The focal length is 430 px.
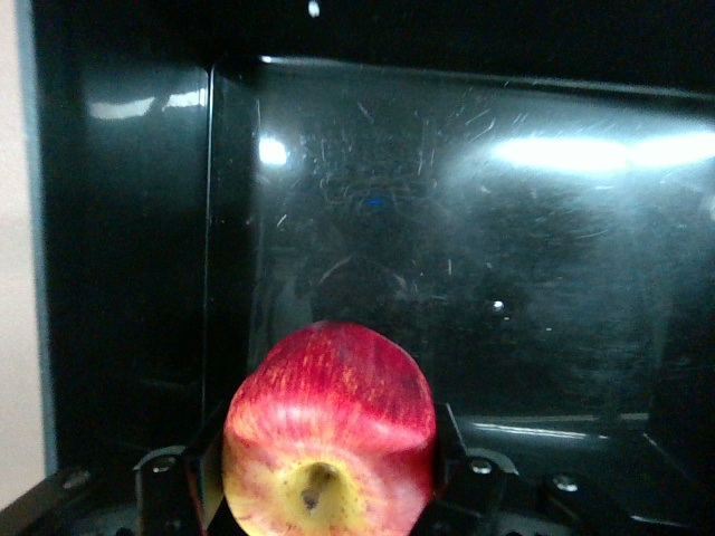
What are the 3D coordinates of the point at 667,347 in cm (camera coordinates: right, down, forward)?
(15.5, 3.8, 21.6)

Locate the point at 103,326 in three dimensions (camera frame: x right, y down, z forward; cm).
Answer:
(-8.9, 1.9, 14.9)

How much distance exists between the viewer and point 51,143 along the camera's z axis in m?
0.120

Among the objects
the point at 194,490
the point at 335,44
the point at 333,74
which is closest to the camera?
the point at 194,490

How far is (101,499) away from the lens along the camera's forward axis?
10.3 centimetres

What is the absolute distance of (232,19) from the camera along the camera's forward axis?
0.167 meters

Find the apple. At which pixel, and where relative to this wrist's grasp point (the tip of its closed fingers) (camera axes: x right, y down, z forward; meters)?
(330, 431), offset (0.002, -0.020, -0.050)

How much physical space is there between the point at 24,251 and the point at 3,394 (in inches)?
3.46

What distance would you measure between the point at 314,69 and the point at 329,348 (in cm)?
13.9

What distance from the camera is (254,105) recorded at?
0.685ft

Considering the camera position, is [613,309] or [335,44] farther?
[613,309]

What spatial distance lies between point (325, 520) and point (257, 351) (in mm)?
121

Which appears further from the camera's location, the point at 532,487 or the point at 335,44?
the point at 335,44

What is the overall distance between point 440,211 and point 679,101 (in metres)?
0.117

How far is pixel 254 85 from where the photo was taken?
0.207 m

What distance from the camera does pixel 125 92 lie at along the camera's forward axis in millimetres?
147

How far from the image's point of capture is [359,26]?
163mm

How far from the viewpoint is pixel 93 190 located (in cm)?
13.7
